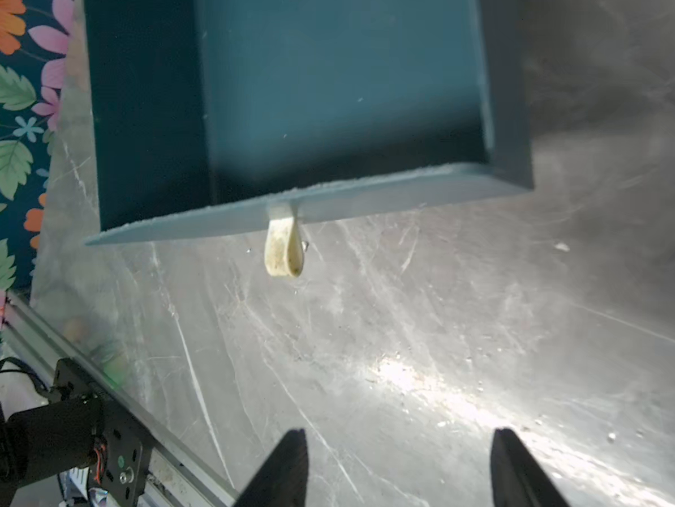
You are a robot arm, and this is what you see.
The range from the camera to pixel column 338, row 16 is 163 mm.
Between pixel column 219, row 450 and pixel column 9, row 293, the object deeper in the scene is pixel column 9, row 293.
Measured from the camera, pixel column 7, row 339 is 647 mm away.
Pixel column 70, row 316 has a depth from the camera of 528 mm.
A straight line from pixel column 338, row 16 to pixel column 383, row 76 would be 35 mm long.
Going straight from pixel column 70, row 316 to pixel column 656, row 135 covers 618 mm.
